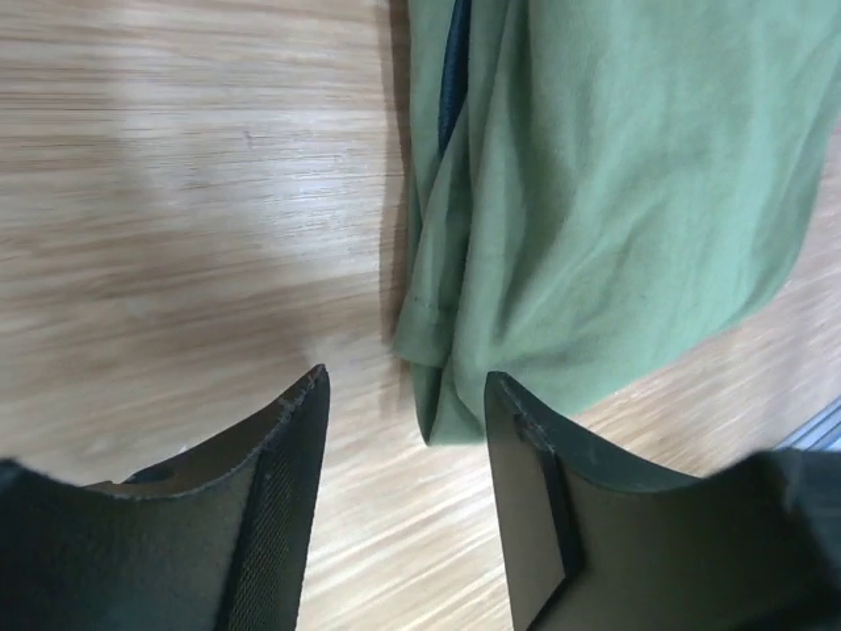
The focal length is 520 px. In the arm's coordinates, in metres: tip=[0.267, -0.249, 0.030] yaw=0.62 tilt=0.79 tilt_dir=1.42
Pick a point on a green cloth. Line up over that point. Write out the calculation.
Green cloth: pixel (614, 203)
Where the gripper would land: (371, 356)
Offset right in the image ≈ 0.086 m
Offset up in the image ≈ 0.046 m
Image right, in the arm's axes = (cos(yaw), sin(yaw)) = (cos(0.62), sin(0.62)) = (0.814, 0.581)
Image up, in the arm's axes = (-sin(yaw), cos(yaw)) = (-0.581, 0.814)
Move = offset right × image right + offset up × image up = 0.086 × (0.814, 0.581) + 0.046 × (-0.581, 0.814) = (0.043, 0.087) m
Target = tip + move = (0.267, -0.249) + (0.043, 0.087) = (0.310, -0.162) m
Distance to move = √(0.043² + 0.087²) = 0.097 m
Lined up already (within 0.02 m)? 0.097 ≥ 0.02, so no
